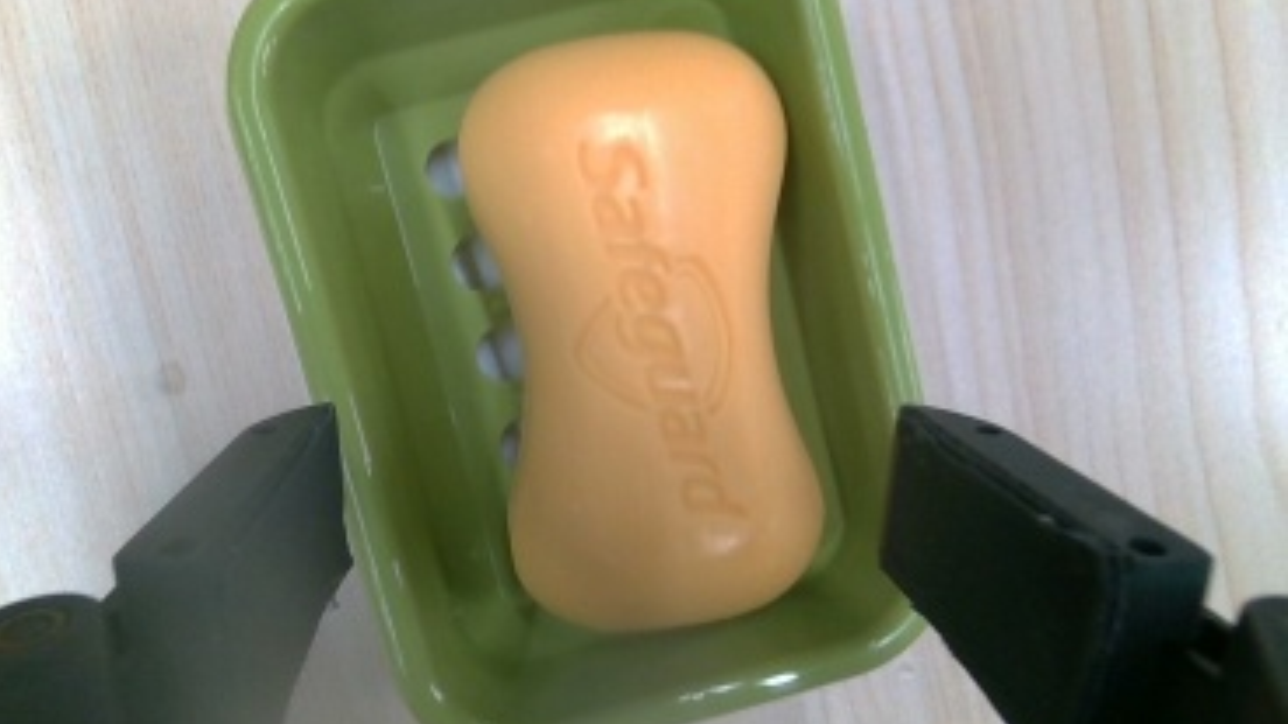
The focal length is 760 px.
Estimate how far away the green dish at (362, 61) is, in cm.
12.0
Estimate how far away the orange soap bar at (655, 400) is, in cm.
11.8
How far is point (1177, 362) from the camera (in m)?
0.160
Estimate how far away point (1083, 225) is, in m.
0.156
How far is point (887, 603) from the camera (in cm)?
12.4
